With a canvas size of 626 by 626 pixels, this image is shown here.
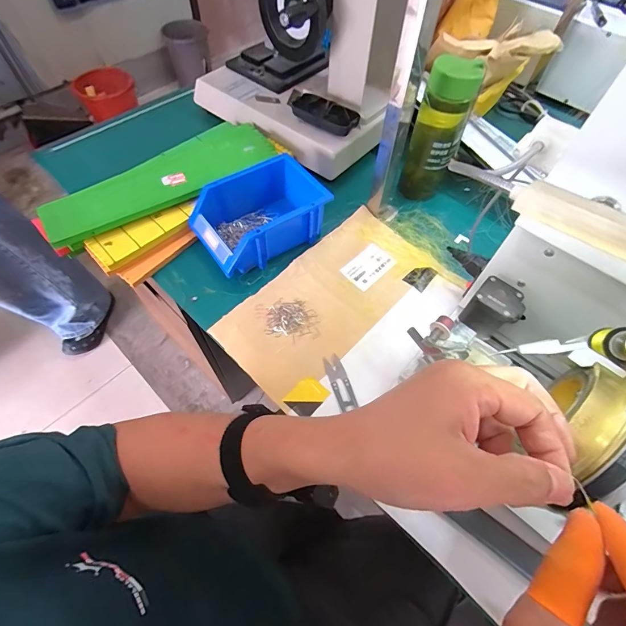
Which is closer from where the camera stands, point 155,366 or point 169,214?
point 169,214

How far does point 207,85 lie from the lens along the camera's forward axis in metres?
0.711

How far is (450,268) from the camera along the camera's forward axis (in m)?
0.521

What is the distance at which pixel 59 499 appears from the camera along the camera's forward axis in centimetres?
24.7

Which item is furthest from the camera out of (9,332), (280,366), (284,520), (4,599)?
(9,332)

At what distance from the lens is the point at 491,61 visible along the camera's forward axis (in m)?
0.585

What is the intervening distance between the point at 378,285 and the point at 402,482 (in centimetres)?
35.7

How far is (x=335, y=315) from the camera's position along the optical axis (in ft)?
1.587

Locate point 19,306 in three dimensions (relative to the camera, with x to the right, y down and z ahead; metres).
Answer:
(-0.875, -0.018, 1.051)

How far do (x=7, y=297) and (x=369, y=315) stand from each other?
107.9cm

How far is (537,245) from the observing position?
354 millimetres

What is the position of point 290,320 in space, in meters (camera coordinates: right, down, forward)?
(-0.031, 0.010, 0.475)

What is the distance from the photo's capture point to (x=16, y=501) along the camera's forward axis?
0.226m

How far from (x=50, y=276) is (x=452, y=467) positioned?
122.5 cm

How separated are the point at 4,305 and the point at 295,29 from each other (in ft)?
3.307

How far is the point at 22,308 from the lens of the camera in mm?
1059

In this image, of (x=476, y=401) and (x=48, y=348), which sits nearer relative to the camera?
(x=476, y=401)

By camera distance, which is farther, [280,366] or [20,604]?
[280,366]

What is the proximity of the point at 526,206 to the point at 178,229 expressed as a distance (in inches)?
18.62

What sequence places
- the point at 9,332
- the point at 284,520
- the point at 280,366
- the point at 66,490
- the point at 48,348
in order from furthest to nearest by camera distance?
1. the point at 9,332
2. the point at 48,348
3. the point at 284,520
4. the point at 280,366
5. the point at 66,490

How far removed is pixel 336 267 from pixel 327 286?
37mm

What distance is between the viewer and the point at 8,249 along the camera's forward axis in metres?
0.901

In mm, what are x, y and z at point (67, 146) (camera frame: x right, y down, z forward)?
(-491, -333, 706)
